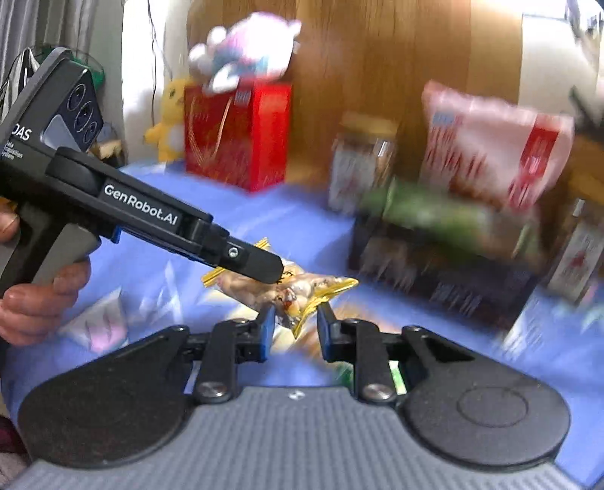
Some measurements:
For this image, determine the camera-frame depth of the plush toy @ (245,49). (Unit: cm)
36.4
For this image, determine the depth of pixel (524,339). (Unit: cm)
20.7
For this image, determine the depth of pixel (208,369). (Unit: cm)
6.5
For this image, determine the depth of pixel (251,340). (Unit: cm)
9.2
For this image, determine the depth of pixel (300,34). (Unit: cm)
43.0
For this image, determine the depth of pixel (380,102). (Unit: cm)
41.4
